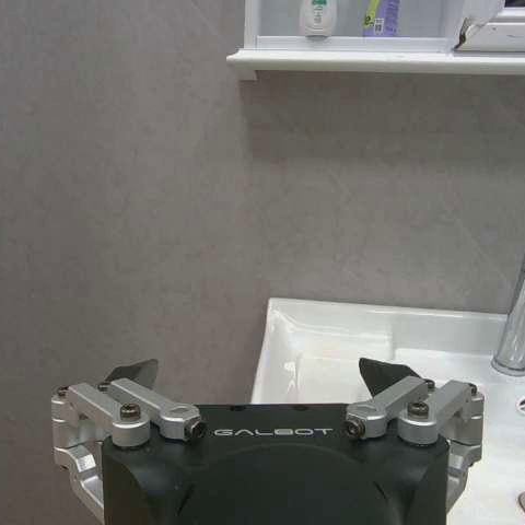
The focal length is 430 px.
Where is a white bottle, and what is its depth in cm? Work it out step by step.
Location: (318, 16)
Edges: (300, 18), (336, 18)
Apparent size = 336 - 300 = 36 px
Actual size ≈ 4.8 cm
Depth = focal length × actual size / apparent size = 430 × 4.8 / 36 = 57.3 cm
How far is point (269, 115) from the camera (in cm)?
68.9
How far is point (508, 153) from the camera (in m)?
0.657
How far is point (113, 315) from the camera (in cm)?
82.4
